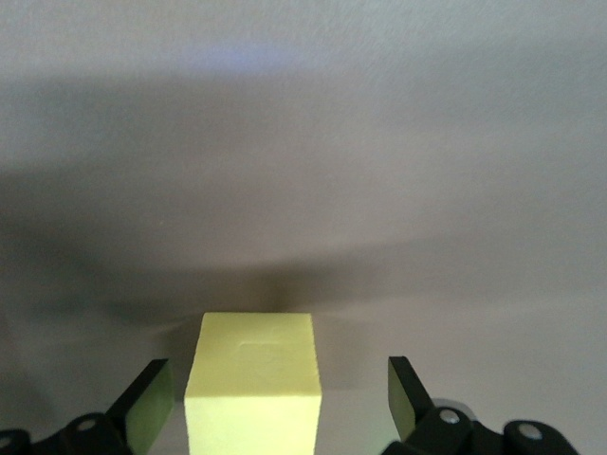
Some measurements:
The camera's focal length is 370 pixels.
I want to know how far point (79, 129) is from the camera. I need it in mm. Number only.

163

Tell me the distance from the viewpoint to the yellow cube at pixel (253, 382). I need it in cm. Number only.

17.3

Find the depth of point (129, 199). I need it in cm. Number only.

18.0

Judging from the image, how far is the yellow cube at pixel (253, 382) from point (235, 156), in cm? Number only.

10.8

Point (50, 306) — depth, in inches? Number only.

8.0

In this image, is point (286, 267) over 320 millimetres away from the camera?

No.

